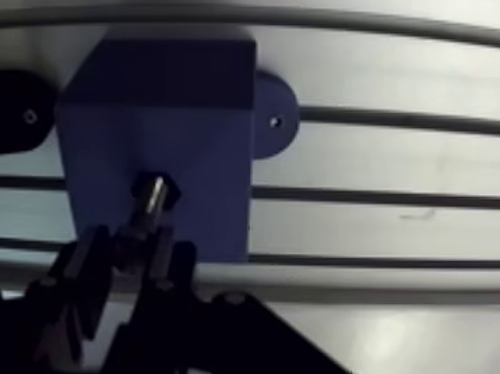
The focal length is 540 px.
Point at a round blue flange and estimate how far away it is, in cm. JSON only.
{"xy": [274, 101], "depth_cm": 25.0}
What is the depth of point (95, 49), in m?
0.233
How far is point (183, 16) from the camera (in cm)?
24.0
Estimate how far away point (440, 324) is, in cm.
33.9
